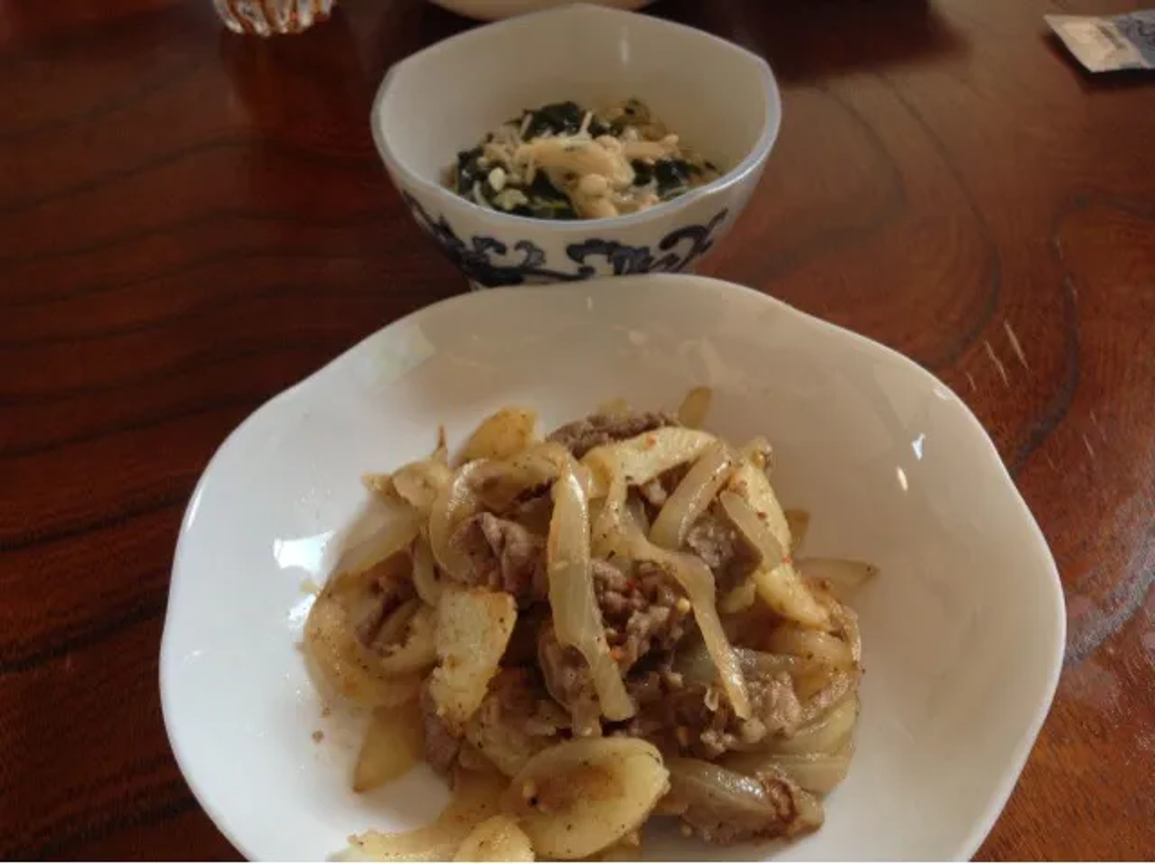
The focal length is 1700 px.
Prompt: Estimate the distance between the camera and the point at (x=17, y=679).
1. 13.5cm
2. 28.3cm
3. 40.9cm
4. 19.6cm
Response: 3

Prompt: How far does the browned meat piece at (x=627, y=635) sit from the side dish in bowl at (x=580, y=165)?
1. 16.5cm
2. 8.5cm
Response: 1

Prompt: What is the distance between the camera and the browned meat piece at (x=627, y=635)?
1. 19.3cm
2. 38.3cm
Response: 2

